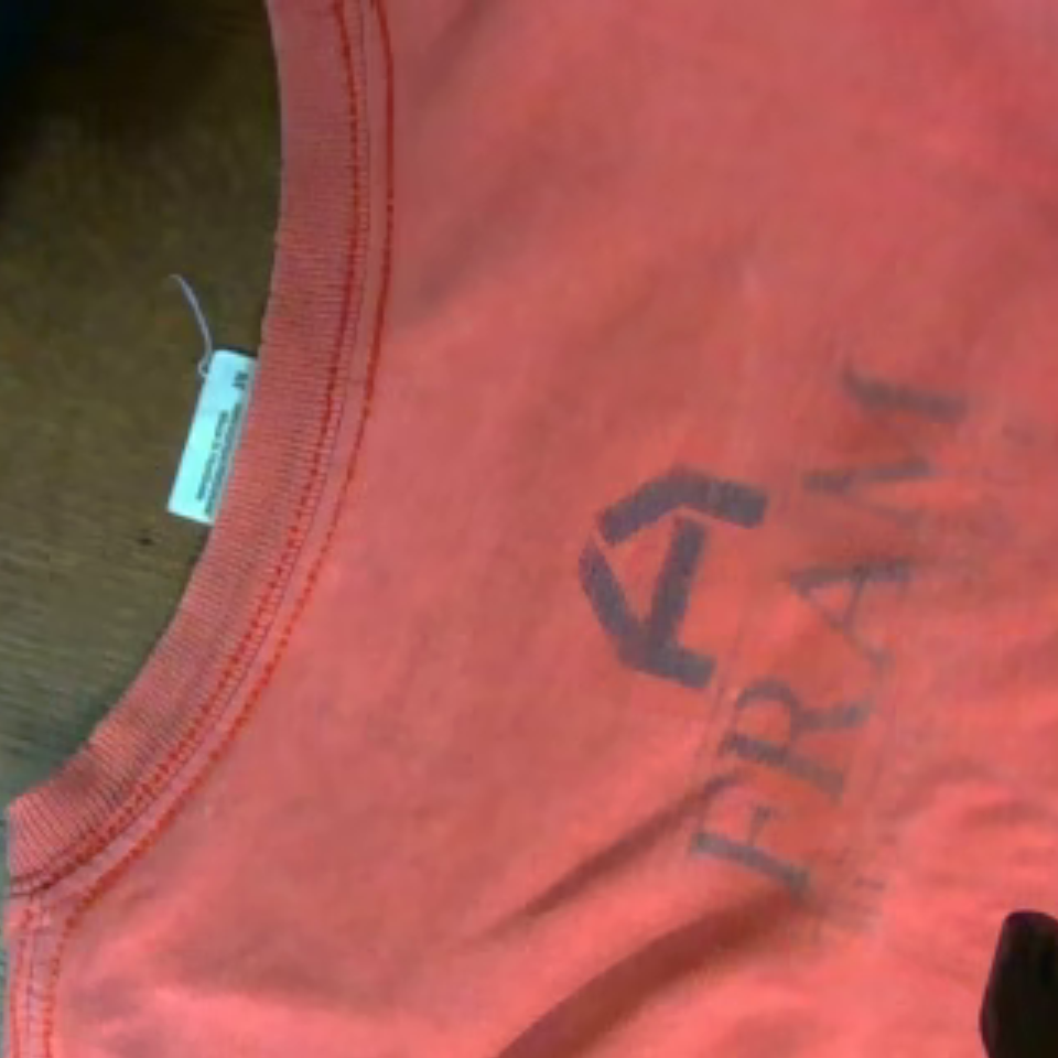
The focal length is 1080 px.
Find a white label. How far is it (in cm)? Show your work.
Position in the image: (226, 391)
Opposite edges: (190, 516), (238, 354)
Span in pixels = √((238 − 190)² + (516 − 354)²) = 169 px
True span ≈ 3.2 cm
Distance = focal length × true span ÷ span in pixels = 1080 × 3.2 ÷ 169 = 20.4 cm
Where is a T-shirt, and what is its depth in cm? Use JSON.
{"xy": [864, 567], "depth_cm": 19.3}
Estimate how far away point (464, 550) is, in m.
0.199
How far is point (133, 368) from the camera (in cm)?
20.5
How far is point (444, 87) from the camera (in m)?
0.196
